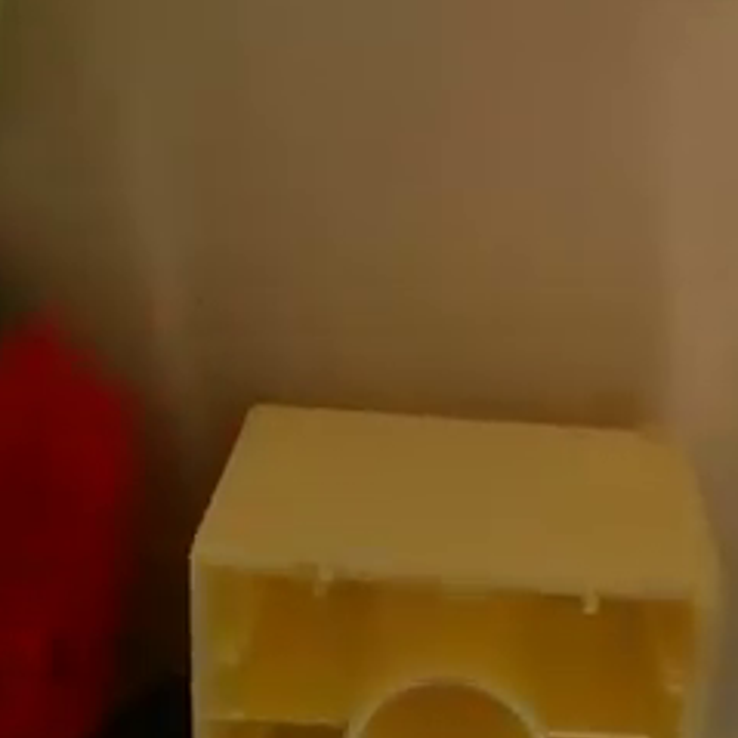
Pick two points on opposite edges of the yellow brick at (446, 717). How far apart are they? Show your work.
Actual size: about 3.1 cm
Edge pixels: (199, 717), (699, 717)
Size in pixels = 699 - 199 = 500 px
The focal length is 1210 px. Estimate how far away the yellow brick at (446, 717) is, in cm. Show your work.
Depth = focal length * actual size / size in pixels = 1210 * 3.1 / 500 = 7.5 cm
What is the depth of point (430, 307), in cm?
9.1
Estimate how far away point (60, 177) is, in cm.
8.7
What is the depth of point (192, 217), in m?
0.088
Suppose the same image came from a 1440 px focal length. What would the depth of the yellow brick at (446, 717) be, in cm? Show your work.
Depth = focal length * actual size / size in pixels = 1440 * 3.1 / 500 = 8.9 cm
